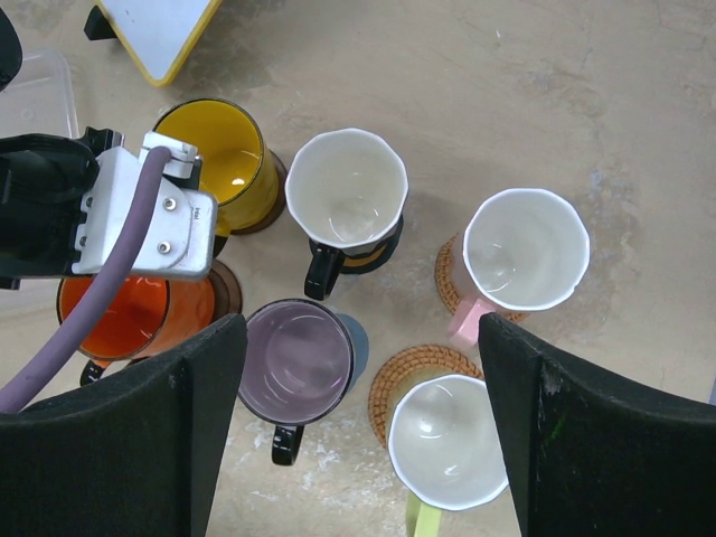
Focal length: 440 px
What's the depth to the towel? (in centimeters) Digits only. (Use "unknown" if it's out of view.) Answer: unknown
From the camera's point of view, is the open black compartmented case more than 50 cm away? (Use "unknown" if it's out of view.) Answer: unknown
